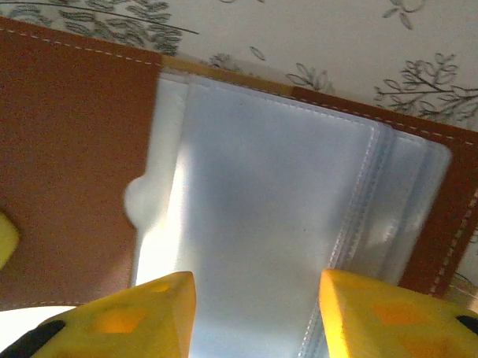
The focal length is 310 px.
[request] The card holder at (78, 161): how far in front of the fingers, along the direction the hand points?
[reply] About 2.6 cm.
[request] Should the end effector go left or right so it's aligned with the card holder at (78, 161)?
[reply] Left.
